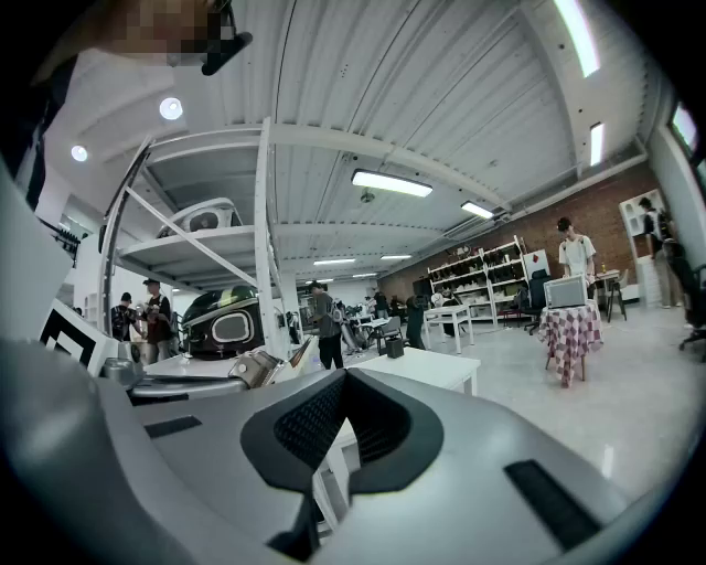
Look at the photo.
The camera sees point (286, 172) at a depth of 1.65 m.
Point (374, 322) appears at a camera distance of 3.68 m.
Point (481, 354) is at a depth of 2.02 m.
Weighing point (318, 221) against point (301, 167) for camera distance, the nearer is point (301, 167).
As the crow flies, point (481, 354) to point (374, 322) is 2.20 m.
